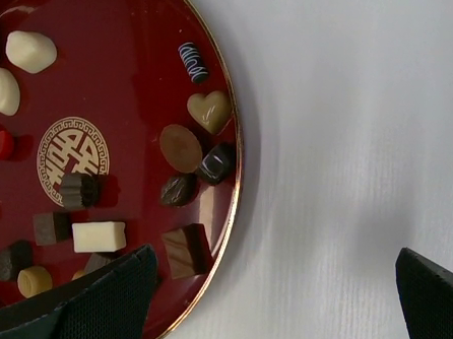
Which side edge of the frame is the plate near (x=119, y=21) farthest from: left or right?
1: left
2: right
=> 2: right
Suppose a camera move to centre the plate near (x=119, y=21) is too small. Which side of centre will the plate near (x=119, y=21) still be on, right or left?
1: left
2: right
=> 1: left
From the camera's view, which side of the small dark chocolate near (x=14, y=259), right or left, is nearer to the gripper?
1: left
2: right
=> 2: right
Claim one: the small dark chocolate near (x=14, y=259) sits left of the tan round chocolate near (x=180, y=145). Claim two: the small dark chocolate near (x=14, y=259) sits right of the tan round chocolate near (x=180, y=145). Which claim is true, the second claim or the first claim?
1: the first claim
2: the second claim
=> 1: the first claim
